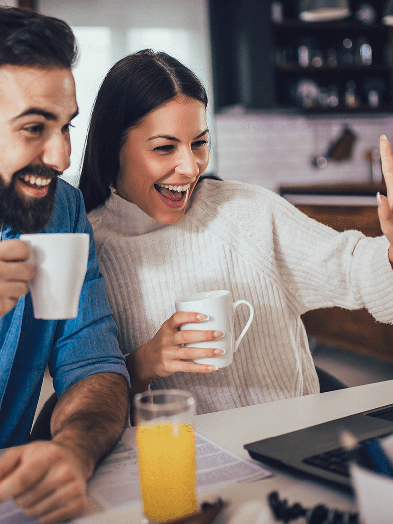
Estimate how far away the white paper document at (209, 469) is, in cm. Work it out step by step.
Edges: (89, 494), (253, 462)
Physical size ≈ 22.0 cm
Size in the image = √((253 − 89)² + (494 − 462)²) = 167 px
Focal length ≈ 590 px
Distance = focal length × physical size / size in the image = 590 × 22.0 / 167 = 77.7 cm
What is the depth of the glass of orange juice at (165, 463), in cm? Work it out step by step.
Edges: (163, 389), (171, 519)
Physical size ≈ 14.8 cm
Size in the image = √((171 − 163)² + (519 − 389)²) = 130 px
Distance = focal length × physical size / size in the image = 590 × 14.8 / 130 = 67.2 cm
